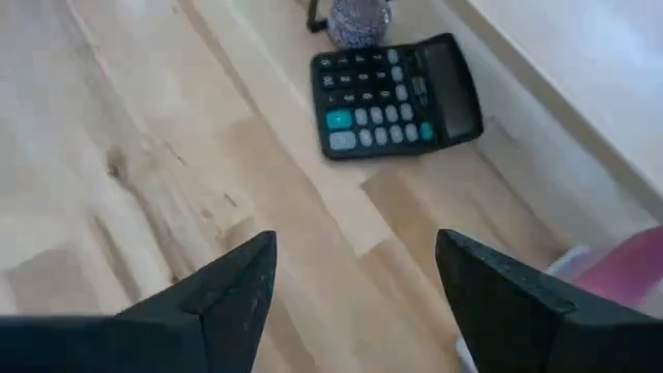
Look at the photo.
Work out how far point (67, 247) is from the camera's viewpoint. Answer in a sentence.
Looking through the camera, point (67, 247) is about 247 mm away.
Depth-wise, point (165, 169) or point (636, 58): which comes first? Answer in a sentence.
Out of point (165, 169) and point (636, 58), closest to the camera is point (636, 58).
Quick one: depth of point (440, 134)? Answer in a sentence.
The photo places point (440, 134) at a depth of 288 mm.
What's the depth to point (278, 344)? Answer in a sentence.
In this image, the depth of point (278, 344) is roughly 245 mm.
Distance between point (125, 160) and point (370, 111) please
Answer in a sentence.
The actual distance between point (125, 160) and point (370, 111) is close to 211 mm.
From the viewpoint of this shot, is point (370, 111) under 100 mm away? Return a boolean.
false
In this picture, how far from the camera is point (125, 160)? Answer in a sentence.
The distance between the lens and point (125, 160) is 277 mm.
